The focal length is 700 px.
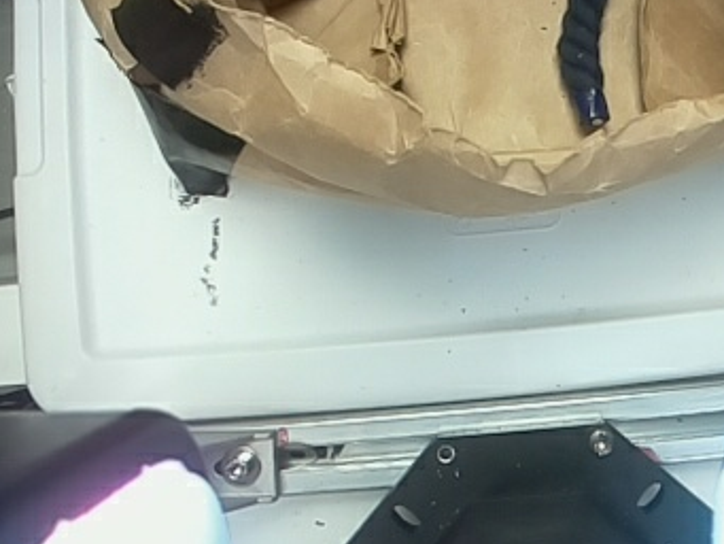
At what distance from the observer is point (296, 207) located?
303 millimetres

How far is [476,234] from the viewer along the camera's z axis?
0.292 m

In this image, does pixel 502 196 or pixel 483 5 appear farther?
pixel 483 5

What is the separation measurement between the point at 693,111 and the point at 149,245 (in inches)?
9.17

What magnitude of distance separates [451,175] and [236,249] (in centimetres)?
16.1

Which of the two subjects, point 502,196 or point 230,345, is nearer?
point 502,196

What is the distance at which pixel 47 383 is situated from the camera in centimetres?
31.8

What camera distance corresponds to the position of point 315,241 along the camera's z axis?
302 mm

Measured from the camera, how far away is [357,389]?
299 mm

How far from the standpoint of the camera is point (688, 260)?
0.918 ft

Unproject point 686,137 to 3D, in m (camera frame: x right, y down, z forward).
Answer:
(0.077, -0.032, 0.157)

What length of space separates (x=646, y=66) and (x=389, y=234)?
0.128 m

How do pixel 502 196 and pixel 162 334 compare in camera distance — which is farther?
pixel 162 334

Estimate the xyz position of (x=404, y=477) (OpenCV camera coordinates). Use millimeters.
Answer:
(17, 81, 285)

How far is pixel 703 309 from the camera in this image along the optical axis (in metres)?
0.279

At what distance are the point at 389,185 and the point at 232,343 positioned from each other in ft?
0.480

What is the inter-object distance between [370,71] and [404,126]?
13.1 centimetres

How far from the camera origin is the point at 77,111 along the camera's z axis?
1.037ft

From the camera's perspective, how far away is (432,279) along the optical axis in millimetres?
295

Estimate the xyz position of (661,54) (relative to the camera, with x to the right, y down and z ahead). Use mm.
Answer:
(123, -90, 273)

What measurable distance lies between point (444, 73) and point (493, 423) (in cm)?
14.7
